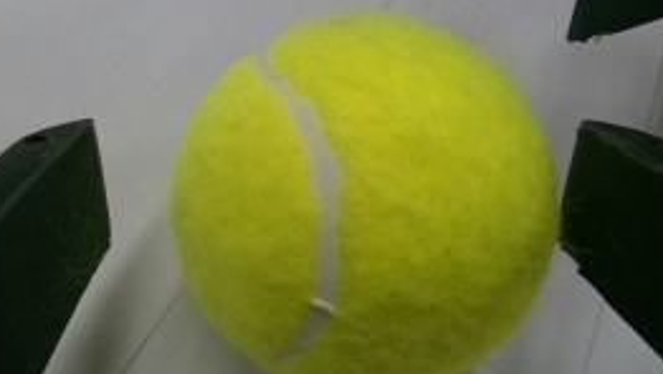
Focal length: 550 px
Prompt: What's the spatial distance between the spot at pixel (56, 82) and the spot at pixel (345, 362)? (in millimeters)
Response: That's roughly 105 millimeters.

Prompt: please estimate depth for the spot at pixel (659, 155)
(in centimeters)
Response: 8 centimeters.

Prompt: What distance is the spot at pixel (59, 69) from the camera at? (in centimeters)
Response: The depth is 14 centimeters.

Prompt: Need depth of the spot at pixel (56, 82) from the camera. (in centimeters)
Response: About 13 centimeters.

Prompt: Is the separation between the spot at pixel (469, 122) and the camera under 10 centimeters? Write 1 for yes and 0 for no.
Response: 1

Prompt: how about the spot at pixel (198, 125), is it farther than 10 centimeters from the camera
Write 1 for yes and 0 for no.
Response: 0

